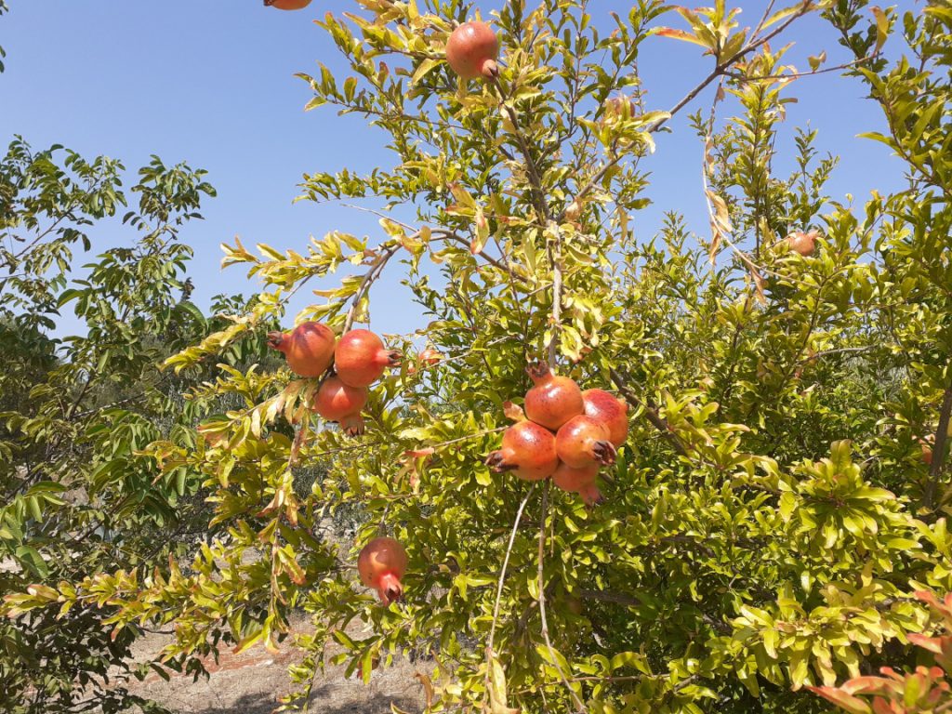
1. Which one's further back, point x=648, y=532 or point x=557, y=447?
point x=648, y=532
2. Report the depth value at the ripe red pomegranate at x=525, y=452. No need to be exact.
about 100 cm
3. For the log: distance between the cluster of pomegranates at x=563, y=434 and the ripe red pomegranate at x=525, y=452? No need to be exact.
about 6 cm
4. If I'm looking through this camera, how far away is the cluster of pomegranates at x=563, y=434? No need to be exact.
about 99 cm
